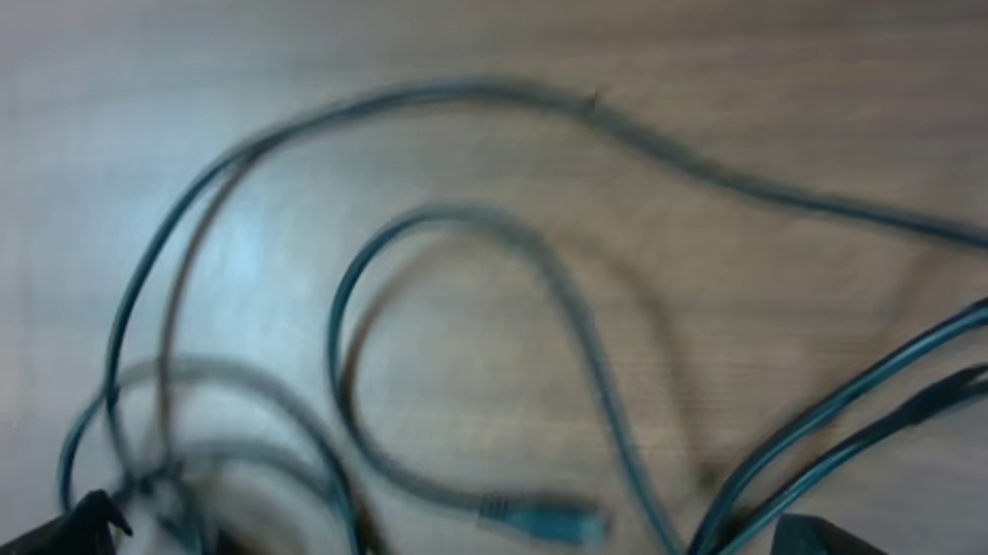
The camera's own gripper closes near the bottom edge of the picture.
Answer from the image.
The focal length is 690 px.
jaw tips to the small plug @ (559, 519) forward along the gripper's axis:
0.12 m
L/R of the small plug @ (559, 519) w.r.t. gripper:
Right
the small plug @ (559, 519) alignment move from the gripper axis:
Right: 0.04 m; down: 0.11 m
